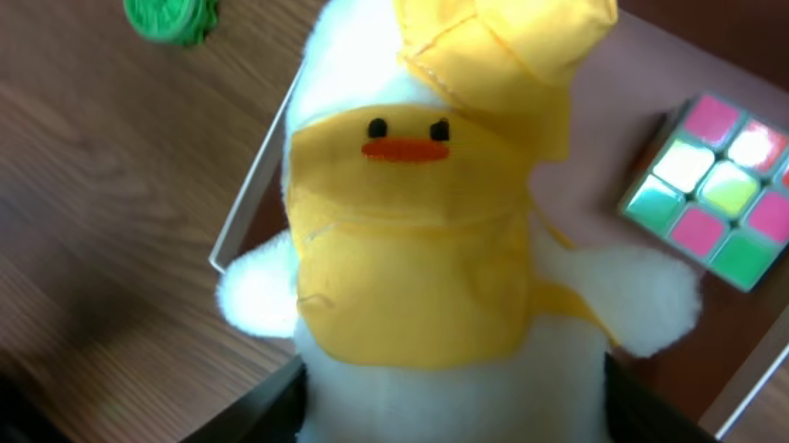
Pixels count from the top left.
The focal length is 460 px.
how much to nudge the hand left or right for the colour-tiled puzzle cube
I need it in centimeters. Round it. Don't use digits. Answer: Right: eleven centimetres
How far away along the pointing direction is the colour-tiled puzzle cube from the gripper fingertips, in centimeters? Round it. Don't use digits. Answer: Nine centimetres
